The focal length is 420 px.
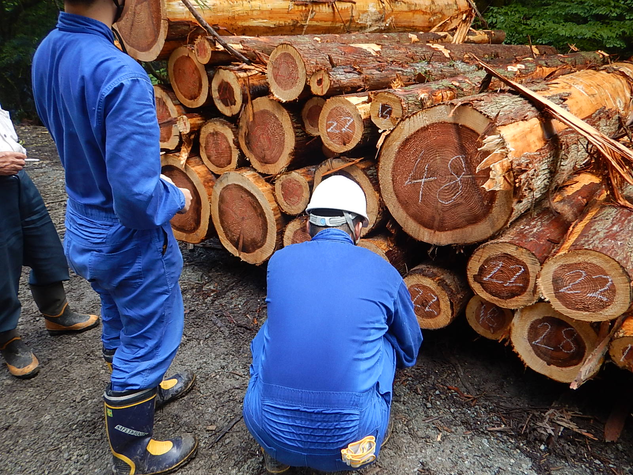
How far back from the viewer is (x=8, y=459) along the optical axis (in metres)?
2.19

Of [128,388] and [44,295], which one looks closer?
[128,388]

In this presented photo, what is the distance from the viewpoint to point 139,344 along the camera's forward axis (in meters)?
1.98

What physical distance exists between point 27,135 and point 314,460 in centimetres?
833

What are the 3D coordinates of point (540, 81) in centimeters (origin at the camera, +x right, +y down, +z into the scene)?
(175, -122, 328)

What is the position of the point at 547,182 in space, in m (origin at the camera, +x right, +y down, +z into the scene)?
(1.41, -0.33, 2.55)

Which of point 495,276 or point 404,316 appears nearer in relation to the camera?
point 404,316

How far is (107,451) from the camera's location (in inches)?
88.2

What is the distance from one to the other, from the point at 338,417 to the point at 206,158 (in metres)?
2.70

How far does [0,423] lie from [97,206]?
160 centimetres

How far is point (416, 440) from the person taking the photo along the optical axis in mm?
2385

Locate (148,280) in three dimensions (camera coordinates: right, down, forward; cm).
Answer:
(-77, 20, 191)

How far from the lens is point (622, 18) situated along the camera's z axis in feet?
20.1

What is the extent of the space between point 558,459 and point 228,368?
2.04m

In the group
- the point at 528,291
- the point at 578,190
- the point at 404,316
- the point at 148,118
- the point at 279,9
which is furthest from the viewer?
the point at 279,9

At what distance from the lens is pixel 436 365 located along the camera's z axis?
293 cm

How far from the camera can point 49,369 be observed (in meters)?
2.84

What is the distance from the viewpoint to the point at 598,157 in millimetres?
2408

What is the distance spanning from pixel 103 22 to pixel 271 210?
5.94 ft

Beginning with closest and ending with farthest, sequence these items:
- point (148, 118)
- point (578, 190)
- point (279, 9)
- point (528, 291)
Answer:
point (148, 118), point (528, 291), point (578, 190), point (279, 9)

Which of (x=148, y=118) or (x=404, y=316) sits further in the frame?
(x=404, y=316)

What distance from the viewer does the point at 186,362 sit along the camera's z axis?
9.58 ft

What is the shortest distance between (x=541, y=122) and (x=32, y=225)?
3302mm
